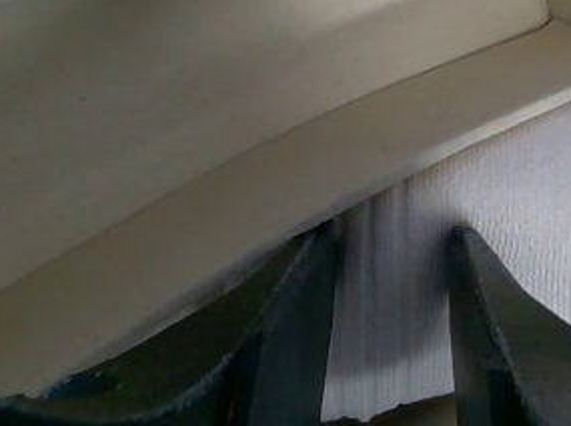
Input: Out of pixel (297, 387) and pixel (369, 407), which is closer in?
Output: Pixel (297, 387)
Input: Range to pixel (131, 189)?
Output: 17.1 cm
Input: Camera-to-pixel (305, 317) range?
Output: 11.4 cm
